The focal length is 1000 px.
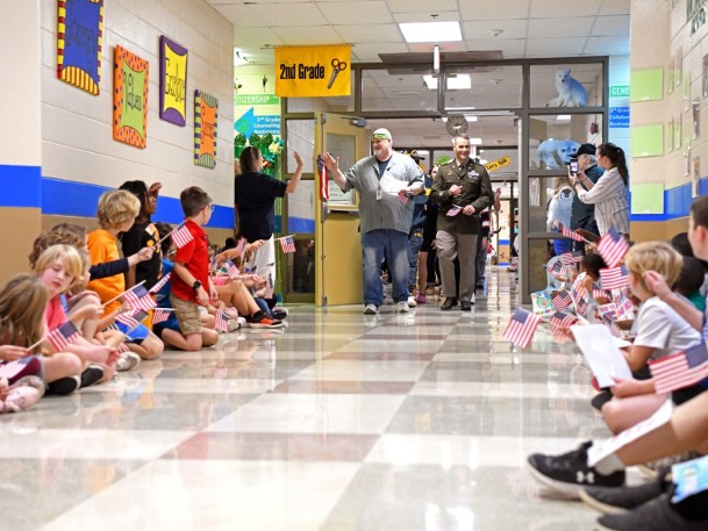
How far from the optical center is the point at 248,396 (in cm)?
381

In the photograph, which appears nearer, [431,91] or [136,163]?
[136,163]

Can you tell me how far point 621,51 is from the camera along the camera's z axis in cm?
1098

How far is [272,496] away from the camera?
2.25 metres

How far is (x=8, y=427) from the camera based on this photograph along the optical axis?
3.21m

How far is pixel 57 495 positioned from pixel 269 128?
924 cm

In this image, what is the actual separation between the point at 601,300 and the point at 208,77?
17.2ft

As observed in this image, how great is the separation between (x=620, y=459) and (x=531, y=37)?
28.8 ft

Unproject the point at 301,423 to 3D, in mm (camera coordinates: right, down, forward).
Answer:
(-168, 508, 3210)

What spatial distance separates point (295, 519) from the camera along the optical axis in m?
2.06

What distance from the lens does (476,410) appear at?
3.47 metres

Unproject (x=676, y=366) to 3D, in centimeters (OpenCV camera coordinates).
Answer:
(70, 22, 216)

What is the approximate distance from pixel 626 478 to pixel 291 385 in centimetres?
210

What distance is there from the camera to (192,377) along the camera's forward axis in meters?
4.50

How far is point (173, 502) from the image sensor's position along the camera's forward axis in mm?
2199

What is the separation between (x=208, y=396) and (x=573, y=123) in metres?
8.62

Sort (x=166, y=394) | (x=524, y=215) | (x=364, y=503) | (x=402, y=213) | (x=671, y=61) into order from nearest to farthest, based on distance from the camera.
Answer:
(x=364, y=503)
(x=166, y=394)
(x=671, y=61)
(x=402, y=213)
(x=524, y=215)

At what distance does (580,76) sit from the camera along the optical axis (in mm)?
11345

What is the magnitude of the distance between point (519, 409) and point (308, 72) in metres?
7.66

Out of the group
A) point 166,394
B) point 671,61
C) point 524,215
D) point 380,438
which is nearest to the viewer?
point 380,438

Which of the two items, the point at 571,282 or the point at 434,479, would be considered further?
the point at 571,282

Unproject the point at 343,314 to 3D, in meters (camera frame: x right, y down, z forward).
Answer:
(-0.09, 0.44, 9.00)

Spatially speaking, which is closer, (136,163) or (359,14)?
(136,163)
